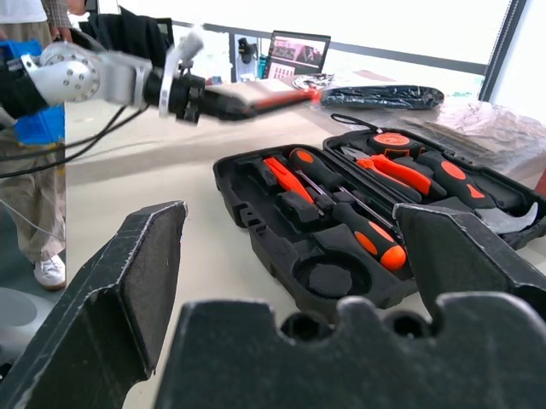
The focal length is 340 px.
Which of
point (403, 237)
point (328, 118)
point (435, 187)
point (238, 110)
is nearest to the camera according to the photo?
point (403, 237)

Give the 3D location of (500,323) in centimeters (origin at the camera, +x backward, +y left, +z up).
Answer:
(-5.0, -3.4, -1.8)

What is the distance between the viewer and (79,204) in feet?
1.178

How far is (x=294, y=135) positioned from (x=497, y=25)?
71.4 centimetres

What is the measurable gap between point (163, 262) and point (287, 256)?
0.637 ft

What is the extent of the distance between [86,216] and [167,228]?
1.009ft

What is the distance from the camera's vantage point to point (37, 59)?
359mm

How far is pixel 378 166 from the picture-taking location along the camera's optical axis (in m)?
0.401

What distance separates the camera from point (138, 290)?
0.212 feet

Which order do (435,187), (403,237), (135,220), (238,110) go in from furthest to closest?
(238,110) > (435,187) > (403,237) > (135,220)

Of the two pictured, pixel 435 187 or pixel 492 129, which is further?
pixel 492 129

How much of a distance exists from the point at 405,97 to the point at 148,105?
1.455ft

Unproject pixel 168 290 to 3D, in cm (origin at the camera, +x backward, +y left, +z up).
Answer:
(-8.3, 2.5, -2.1)

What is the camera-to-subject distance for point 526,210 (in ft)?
1.105

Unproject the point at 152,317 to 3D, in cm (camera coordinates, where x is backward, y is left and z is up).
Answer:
(-7.0, 2.4, -2.4)

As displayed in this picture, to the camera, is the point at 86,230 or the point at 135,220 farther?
the point at 86,230

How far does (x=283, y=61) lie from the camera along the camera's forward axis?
1175mm

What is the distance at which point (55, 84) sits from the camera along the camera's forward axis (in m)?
0.356

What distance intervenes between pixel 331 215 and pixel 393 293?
109 millimetres

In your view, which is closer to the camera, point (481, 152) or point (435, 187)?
point (435, 187)

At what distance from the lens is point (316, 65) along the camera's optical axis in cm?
106.0

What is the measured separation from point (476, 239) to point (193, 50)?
397 millimetres

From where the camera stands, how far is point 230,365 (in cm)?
4.5
